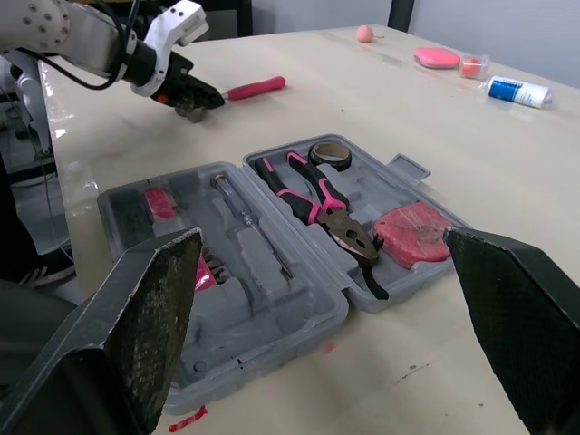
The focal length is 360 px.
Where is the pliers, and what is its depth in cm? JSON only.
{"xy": [347, 231], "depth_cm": 26.9}
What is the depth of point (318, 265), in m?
0.240
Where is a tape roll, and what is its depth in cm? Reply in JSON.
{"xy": [335, 154], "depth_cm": 35.6}
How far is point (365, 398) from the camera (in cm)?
19.4
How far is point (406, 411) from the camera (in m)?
0.188
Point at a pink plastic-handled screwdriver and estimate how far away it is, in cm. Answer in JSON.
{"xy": [252, 90], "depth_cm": 49.9}
